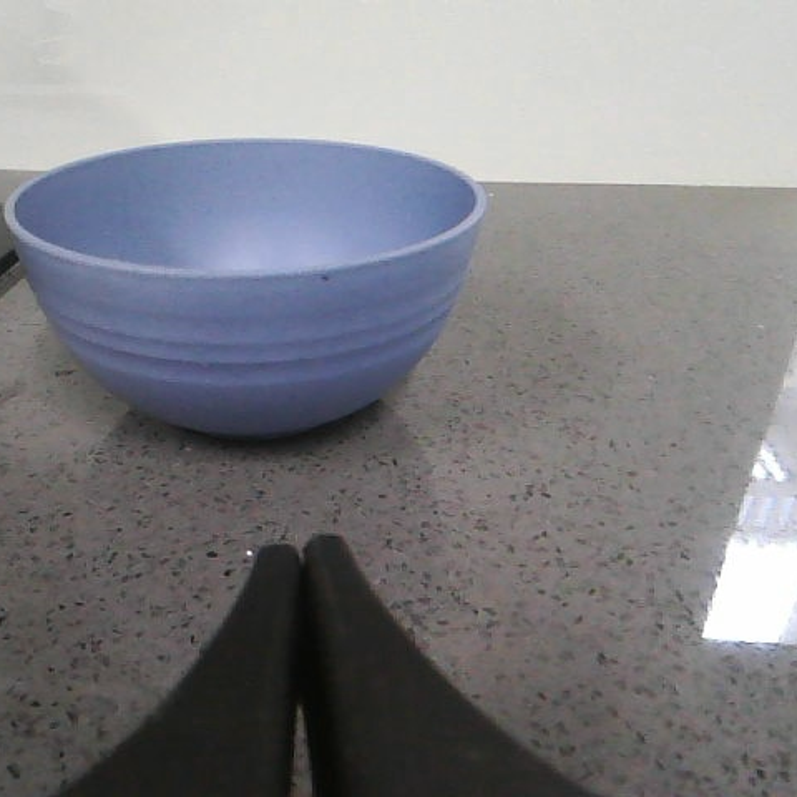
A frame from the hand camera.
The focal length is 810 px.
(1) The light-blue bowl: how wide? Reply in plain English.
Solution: For the light-blue bowl, the width is 0.121 m.
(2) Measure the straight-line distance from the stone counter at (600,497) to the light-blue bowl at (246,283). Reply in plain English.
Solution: Taking depth into account, the stone counter and the light-blue bowl are 0.124 m apart.
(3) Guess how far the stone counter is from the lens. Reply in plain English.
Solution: The camera is separated from the stone counter by 0.240 m.
